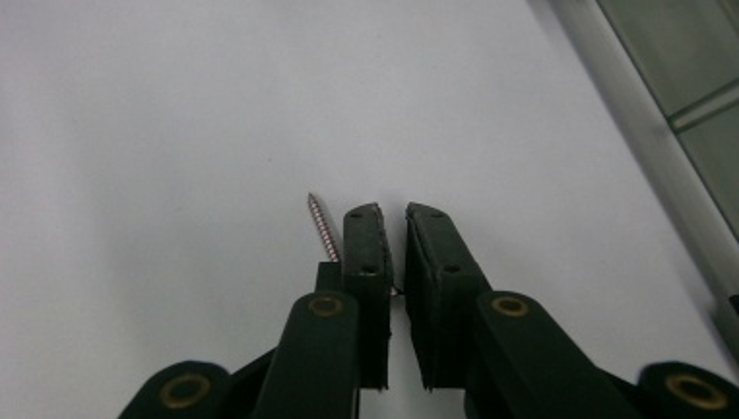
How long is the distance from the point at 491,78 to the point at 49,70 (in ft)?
0.422

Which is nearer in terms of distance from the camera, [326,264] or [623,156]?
[326,264]

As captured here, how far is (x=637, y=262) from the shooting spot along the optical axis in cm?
11.2

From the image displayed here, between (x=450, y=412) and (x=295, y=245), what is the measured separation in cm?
5.7

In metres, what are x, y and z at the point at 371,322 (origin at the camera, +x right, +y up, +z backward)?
(0.000, -0.020, -0.074)

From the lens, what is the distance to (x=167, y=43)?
0.122m

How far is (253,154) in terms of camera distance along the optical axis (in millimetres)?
116

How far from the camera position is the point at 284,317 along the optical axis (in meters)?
0.108

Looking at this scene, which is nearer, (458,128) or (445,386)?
(445,386)

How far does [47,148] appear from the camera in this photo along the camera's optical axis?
0.381 feet

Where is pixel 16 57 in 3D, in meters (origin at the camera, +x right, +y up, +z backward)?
(-0.104, 0.045, -0.121)

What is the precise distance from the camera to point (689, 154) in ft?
0.374

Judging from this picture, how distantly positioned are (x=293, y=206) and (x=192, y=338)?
0.140 ft

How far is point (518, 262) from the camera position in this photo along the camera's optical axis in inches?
4.38

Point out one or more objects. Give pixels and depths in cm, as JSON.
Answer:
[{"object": "box", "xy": [714, 88], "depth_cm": 9.9}, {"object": "small screw", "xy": [322, 229], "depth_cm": 11.2}]

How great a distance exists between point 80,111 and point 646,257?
161 mm

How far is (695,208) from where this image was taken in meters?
0.114
